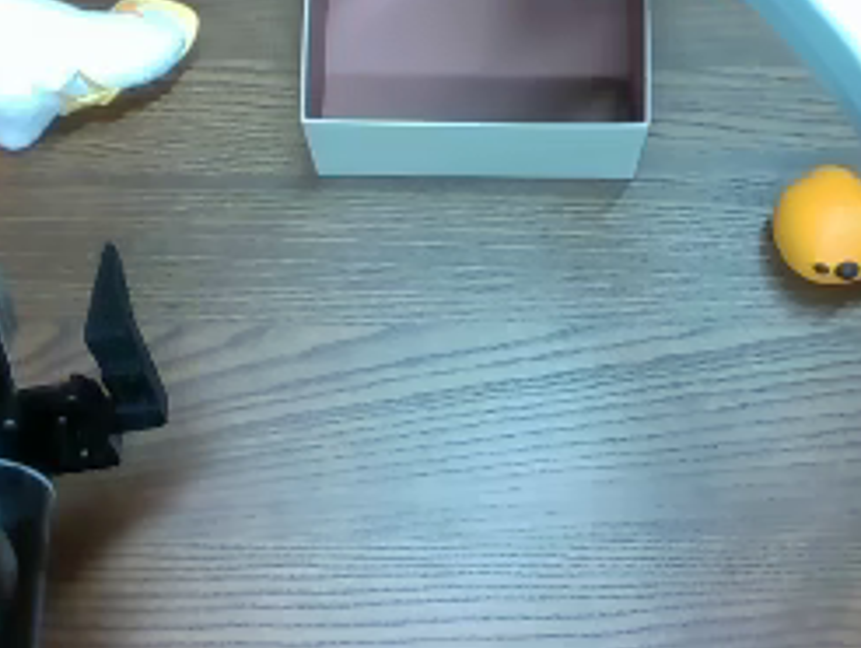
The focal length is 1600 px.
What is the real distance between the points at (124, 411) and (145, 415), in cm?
1.0
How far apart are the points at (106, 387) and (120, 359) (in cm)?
1.6
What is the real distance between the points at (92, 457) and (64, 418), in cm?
3.6
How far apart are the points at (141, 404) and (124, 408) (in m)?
0.008
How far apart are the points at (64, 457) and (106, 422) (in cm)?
2.4
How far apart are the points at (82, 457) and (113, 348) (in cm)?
5.7
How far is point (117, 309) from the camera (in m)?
0.721
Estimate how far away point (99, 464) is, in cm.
73.4
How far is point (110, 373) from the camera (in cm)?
71.9
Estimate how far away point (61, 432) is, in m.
0.710
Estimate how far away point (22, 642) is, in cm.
64.6
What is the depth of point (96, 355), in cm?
71.4
